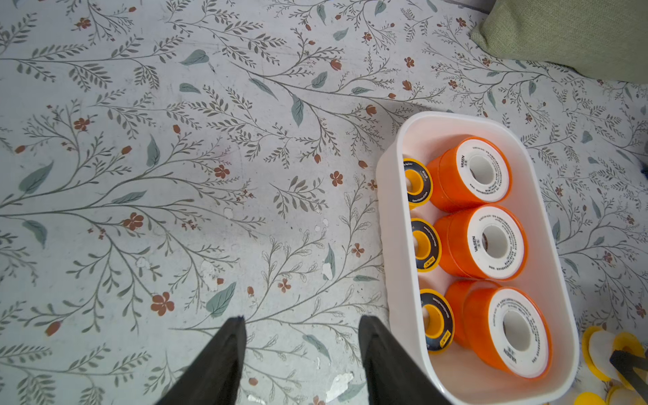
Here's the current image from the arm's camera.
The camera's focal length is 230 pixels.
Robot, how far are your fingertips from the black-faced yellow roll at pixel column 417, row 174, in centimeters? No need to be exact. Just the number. 23
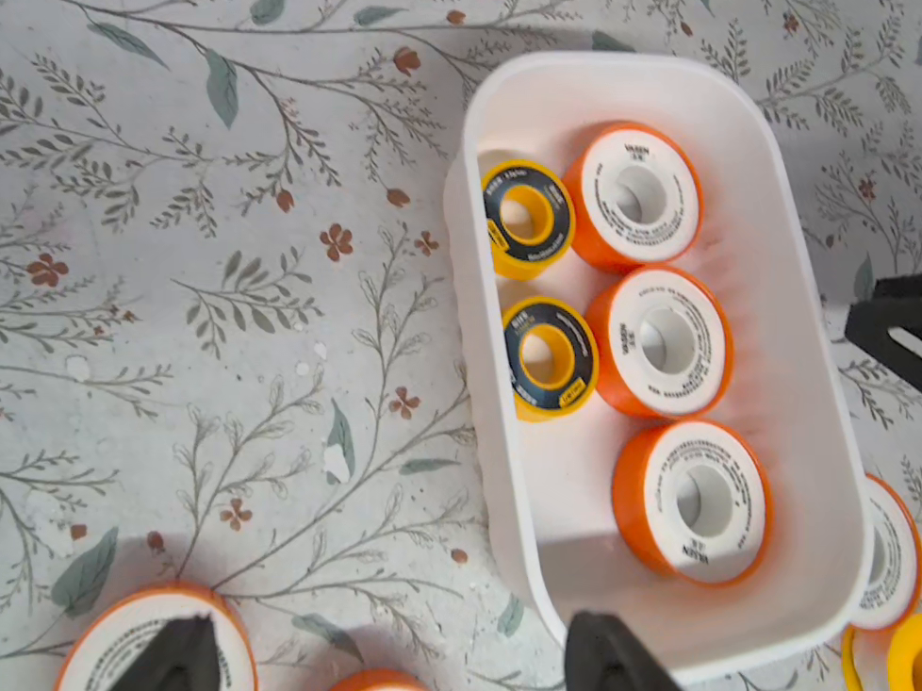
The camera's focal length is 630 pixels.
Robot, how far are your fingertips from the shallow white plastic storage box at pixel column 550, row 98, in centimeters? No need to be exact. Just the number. 26
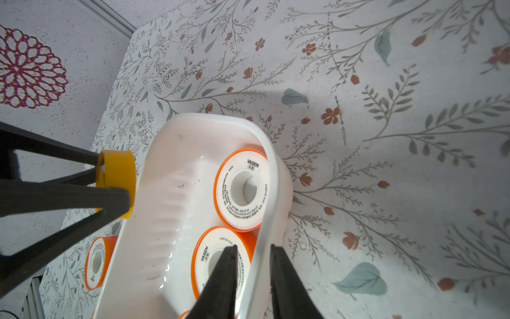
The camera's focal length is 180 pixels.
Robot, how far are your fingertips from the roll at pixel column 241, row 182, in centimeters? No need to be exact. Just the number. 9
